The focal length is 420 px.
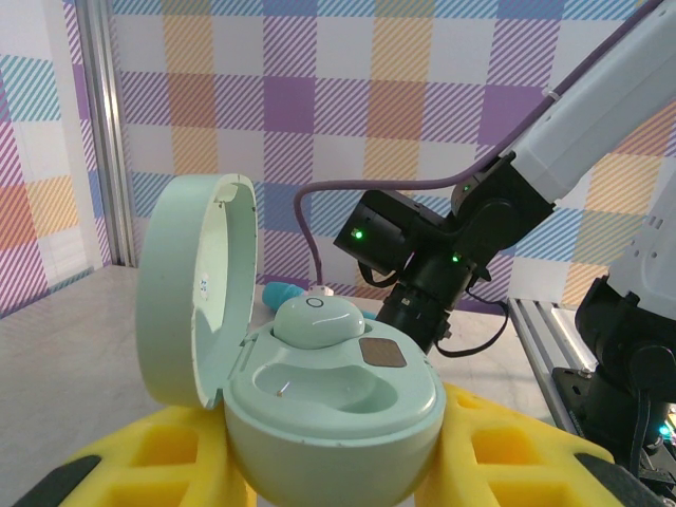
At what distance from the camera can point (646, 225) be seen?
1.155 ft

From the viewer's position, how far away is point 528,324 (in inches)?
24.65

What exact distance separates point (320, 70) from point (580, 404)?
580 mm

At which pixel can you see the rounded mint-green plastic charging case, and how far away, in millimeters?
[338, 423], 66 millimeters

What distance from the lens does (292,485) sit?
68mm

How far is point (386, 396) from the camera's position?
2.93 inches

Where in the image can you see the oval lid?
(195, 285)

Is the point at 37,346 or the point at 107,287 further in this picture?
the point at 107,287

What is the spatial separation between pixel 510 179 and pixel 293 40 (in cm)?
48.3

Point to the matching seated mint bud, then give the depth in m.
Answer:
[316, 317], 0.090 m

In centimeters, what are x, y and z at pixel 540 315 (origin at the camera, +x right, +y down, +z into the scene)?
(33.2, 9.6, 65.7)

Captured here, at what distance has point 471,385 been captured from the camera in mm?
478

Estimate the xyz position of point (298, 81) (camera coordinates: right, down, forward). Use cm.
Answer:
(-5.5, -28.2, 67.4)

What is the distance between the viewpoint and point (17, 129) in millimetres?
599

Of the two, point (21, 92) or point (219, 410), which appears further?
point (21, 92)

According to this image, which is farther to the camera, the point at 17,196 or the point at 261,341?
the point at 17,196

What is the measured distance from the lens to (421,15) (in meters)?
0.608

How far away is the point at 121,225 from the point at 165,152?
0.550 feet

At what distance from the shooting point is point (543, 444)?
0.226 feet

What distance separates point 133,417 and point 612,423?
0.455 m
